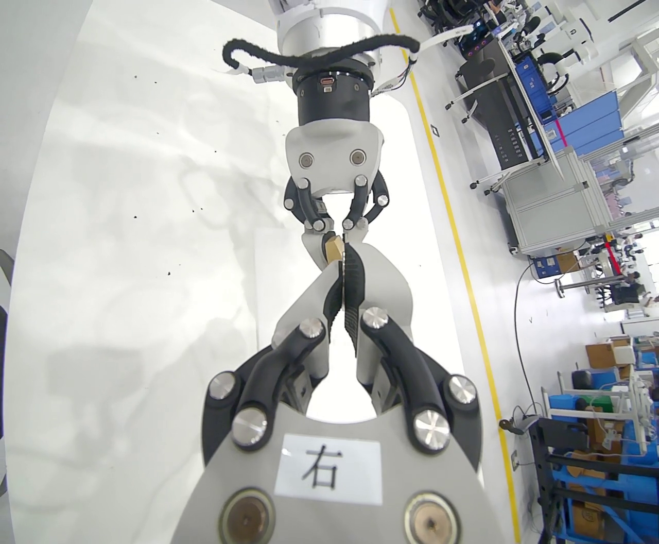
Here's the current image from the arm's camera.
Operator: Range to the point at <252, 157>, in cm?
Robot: 34
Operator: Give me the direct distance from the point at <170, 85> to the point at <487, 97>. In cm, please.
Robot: 327
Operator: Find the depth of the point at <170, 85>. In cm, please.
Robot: 30
